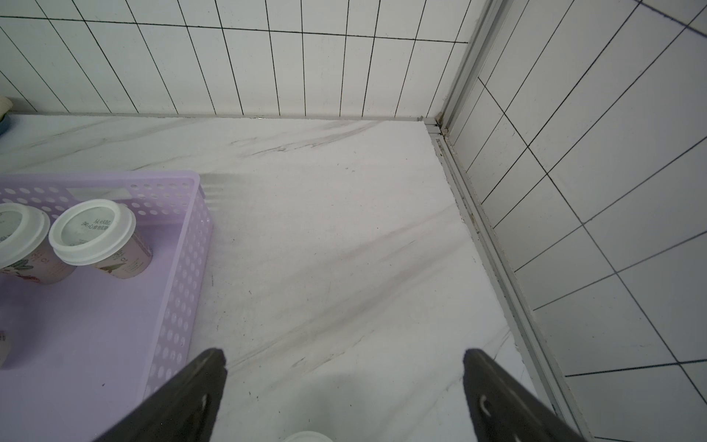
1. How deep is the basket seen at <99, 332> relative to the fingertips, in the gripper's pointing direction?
12.9 centimetres.
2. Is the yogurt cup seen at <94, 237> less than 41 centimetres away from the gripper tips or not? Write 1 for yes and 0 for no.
1
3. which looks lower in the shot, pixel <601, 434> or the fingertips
Pixel <601, 434>.
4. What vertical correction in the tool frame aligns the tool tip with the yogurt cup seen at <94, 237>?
Down 4.6 centimetres.
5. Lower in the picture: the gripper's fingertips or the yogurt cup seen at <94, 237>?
The gripper's fingertips.
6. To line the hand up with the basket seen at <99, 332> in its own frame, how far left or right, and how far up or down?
Left 27.4 centimetres, down 13.9 centimetres.
